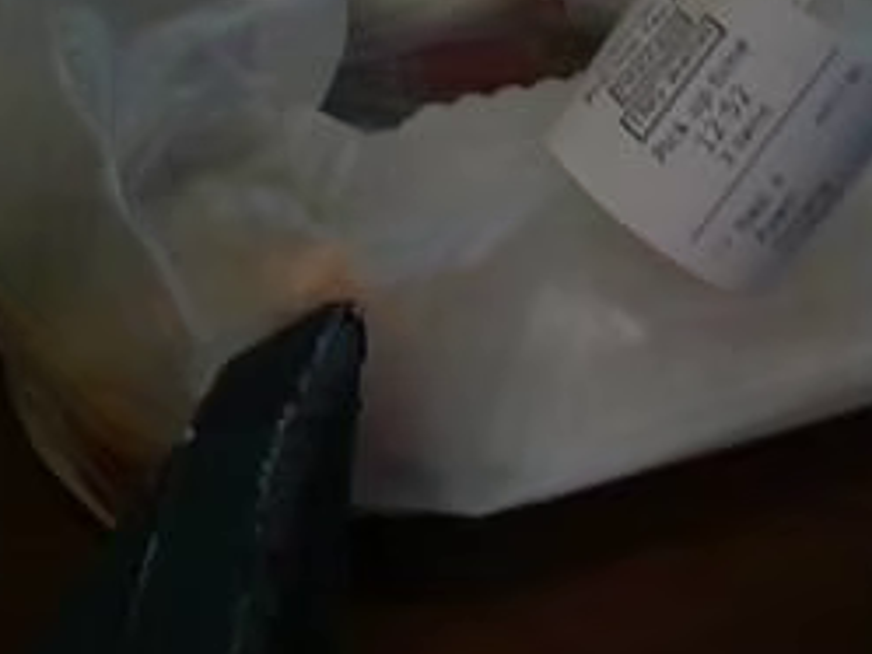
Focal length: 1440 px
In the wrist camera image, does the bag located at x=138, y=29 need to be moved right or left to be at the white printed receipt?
Right.
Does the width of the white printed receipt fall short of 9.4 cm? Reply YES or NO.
YES.
